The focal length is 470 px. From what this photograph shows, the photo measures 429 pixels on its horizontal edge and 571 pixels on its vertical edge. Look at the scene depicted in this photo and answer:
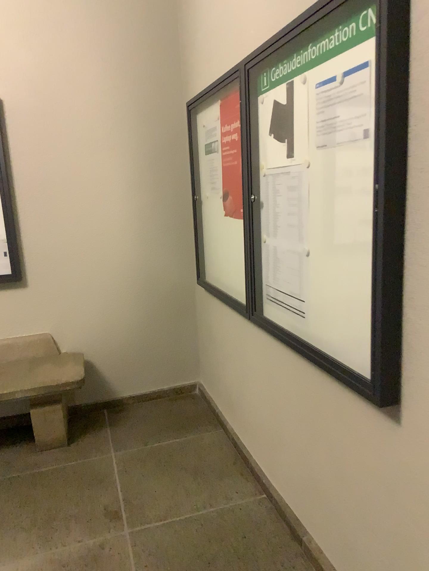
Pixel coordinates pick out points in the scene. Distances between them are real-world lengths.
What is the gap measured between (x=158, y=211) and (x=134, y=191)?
0.69 ft

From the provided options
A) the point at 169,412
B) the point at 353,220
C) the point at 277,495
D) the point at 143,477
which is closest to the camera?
the point at 353,220

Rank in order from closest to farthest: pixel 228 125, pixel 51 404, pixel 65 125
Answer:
pixel 228 125
pixel 51 404
pixel 65 125

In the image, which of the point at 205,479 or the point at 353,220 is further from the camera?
the point at 205,479

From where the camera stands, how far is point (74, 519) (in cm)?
221

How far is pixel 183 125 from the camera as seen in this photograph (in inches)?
122

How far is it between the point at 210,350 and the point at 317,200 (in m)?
1.75

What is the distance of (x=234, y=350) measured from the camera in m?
2.65

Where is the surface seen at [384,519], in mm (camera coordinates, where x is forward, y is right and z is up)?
(1407, 507, -715)

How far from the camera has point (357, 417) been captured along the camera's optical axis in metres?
1.50

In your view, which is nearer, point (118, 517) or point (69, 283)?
point (118, 517)

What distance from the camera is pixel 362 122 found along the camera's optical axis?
4.29 feet

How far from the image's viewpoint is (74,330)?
3.19 meters

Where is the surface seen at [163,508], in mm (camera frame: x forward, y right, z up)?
(2244, -239, -1087)

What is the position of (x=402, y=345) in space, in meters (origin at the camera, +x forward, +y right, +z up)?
(1.23, 0.49, -0.17)

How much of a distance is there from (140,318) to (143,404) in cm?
60

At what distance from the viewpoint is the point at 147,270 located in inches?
129

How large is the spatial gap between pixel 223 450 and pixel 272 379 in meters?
0.79

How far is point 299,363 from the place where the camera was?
1.87 metres

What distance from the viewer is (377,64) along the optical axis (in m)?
1.20

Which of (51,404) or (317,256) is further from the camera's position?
(51,404)

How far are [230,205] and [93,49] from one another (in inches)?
56.3

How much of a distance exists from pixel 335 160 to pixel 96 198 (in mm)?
2002
